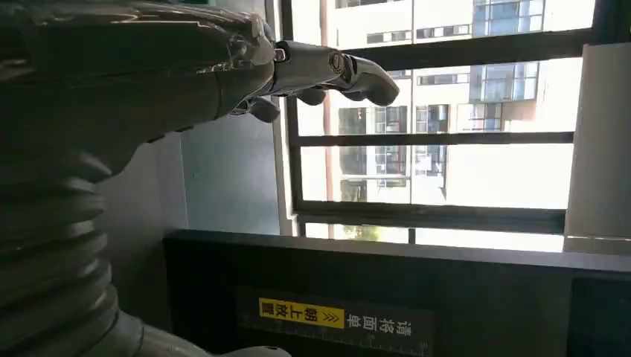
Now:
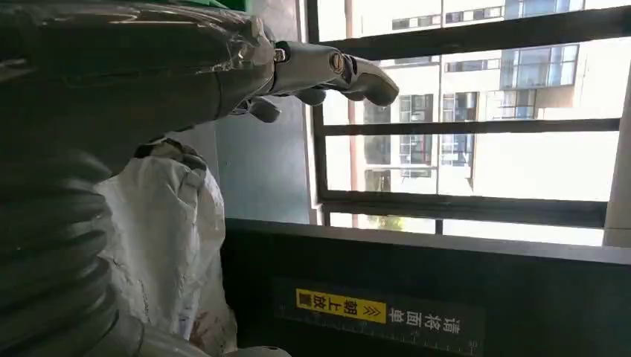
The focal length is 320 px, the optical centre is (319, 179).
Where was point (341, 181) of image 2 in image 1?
[317, 191]
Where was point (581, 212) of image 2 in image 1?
[544, 219]
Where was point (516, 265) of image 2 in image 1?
[459, 271]
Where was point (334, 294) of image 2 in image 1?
[296, 302]
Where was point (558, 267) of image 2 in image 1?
[496, 271]
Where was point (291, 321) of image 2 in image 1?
[255, 330]
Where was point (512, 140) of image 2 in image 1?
[480, 151]
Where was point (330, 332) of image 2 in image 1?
[292, 339]
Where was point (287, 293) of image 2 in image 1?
[251, 302]
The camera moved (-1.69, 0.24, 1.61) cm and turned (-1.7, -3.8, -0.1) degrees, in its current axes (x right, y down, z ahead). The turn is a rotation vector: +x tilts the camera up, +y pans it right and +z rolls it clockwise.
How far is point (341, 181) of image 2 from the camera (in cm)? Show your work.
Same point in image 1: (317, 191)
Lens distortion: small
Without the rotation = (317, 191) rotated by (1.7, 3.8, 0.1) degrees = (338, 182)
Disparity in x = 338 - 341 = -3 px, too small to triangulate
Depth by eye ~ 248.7 cm
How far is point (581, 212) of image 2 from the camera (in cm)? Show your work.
Same point in image 1: (544, 219)
Lens distortion: small
Without the rotation = (544, 219) rotated by (1.7, 3.8, 0.1) degrees = (576, 212)
Disparity in x = 576 - 581 = -5 px, too small to triangulate
Depth by eye ~ 186.4 cm
